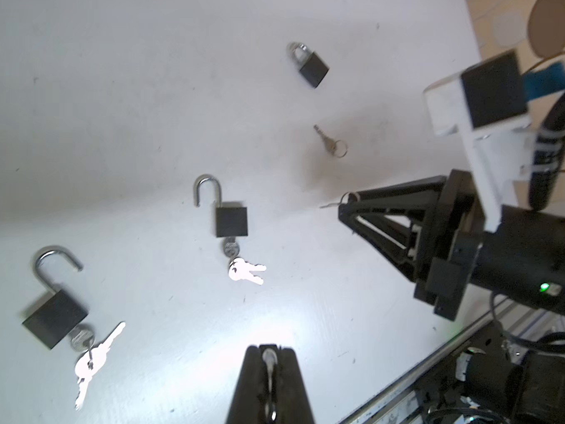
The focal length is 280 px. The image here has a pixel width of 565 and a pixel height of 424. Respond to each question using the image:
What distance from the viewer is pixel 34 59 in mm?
225

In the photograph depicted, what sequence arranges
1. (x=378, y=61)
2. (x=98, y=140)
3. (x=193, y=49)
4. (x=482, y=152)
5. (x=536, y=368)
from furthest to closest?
(x=378, y=61) → (x=536, y=368) → (x=193, y=49) → (x=98, y=140) → (x=482, y=152)

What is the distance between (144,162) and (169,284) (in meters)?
0.109

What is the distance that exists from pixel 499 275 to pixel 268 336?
0.207m

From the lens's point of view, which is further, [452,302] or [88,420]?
[88,420]

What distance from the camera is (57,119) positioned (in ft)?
0.751

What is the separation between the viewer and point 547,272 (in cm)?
16.9

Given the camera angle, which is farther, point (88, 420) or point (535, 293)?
point (88, 420)

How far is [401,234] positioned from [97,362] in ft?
0.898

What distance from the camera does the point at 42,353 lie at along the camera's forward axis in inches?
8.36

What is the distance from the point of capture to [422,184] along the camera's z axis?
0.723 ft

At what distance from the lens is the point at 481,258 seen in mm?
184

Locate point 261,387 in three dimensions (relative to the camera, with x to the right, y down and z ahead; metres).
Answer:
(-0.006, 0.044, 0.076)

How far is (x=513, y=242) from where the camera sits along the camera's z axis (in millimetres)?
177

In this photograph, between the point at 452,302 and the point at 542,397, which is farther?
the point at 542,397

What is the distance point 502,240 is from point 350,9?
1.162 ft

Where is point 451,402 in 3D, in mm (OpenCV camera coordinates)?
(226, 237, 387)

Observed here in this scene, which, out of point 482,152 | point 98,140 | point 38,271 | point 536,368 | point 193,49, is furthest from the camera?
point 536,368

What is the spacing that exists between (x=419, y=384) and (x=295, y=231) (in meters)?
0.252

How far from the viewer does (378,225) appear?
0.815ft

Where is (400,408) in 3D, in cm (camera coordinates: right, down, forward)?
(14.7, 22.9, 35.9)

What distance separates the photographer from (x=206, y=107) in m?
0.287
